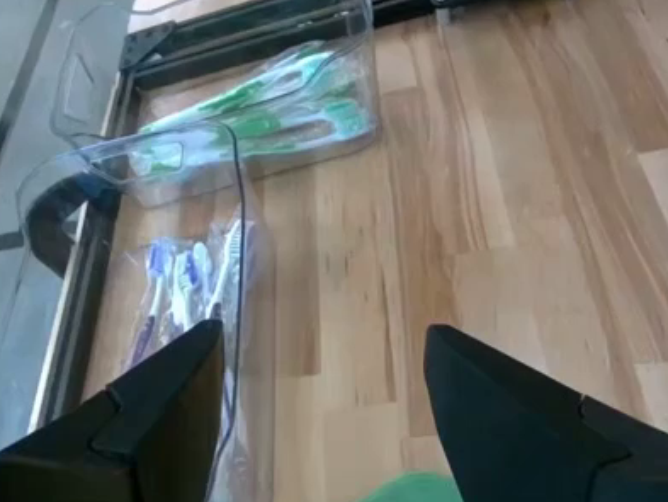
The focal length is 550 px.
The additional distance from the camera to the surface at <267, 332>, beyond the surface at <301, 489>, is 0.06 metres.
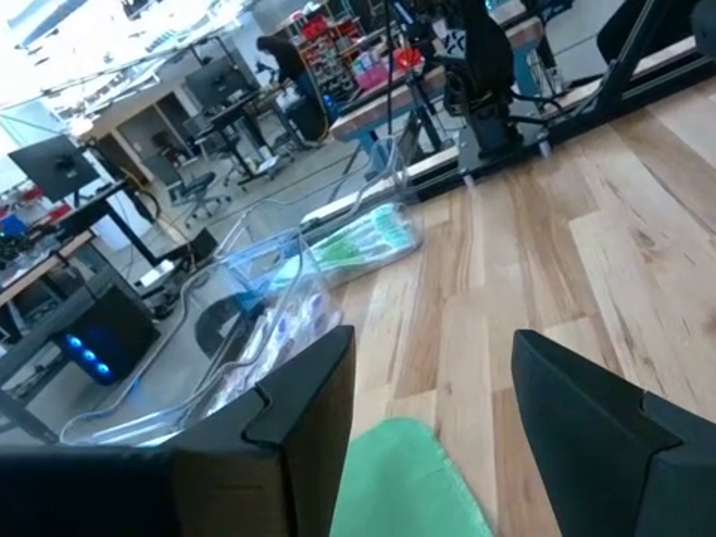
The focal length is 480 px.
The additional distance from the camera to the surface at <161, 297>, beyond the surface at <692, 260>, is 3.70 metres.
